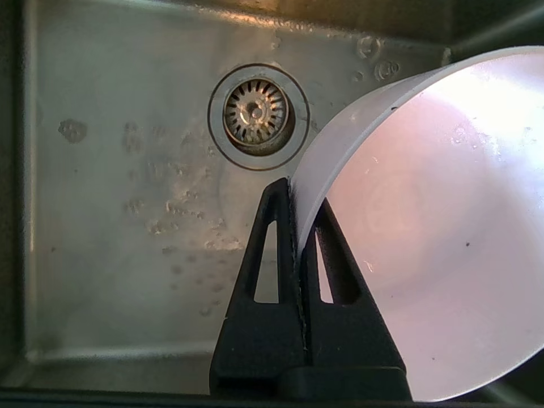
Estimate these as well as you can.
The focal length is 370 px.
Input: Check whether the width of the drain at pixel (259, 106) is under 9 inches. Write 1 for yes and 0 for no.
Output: 1
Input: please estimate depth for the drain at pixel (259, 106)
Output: Approx. 16.0 inches.
